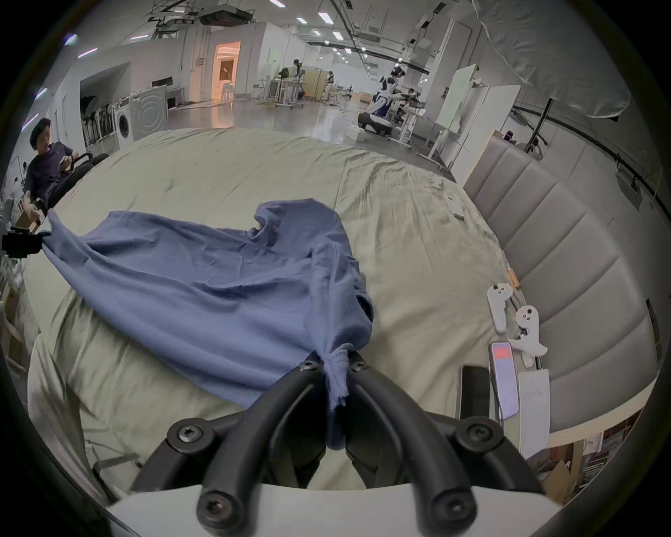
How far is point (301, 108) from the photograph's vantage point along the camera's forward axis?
395.4 centimetres

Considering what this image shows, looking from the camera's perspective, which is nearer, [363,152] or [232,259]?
[232,259]

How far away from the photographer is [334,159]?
65.4 cm

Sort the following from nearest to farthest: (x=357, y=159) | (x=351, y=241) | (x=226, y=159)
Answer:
(x=351, y=241) → (x=226, y=159) → (x=357, y=159)

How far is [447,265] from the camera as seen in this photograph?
0.417 meters

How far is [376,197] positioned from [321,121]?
3.894 meters

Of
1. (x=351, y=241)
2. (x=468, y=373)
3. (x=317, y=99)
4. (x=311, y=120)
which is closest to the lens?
(x=468, y=373)

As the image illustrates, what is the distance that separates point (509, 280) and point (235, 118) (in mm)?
4541

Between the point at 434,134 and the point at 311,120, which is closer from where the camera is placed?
the point at 311,120

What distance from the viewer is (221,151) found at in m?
0.557

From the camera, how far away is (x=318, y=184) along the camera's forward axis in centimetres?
51.1

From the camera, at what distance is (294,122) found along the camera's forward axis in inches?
113.13

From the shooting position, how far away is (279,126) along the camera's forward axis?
2595mm

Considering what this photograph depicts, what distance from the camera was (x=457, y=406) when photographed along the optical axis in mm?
224

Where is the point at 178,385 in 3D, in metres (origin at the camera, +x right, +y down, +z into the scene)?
(-0.197, 0.147, 0.167)

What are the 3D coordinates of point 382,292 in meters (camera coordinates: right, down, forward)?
(0.079, 0.040, 0.331)

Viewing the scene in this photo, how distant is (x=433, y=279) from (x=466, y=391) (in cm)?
22.7

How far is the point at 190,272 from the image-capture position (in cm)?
24.6

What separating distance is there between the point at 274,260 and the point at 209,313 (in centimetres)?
12.5

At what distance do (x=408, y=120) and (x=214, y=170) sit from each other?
14.156ft

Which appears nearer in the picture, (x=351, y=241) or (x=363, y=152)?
(x=351, y=241)

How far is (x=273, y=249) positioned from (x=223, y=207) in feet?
0.622

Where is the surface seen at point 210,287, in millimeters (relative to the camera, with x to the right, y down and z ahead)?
(-167, 25, 231)
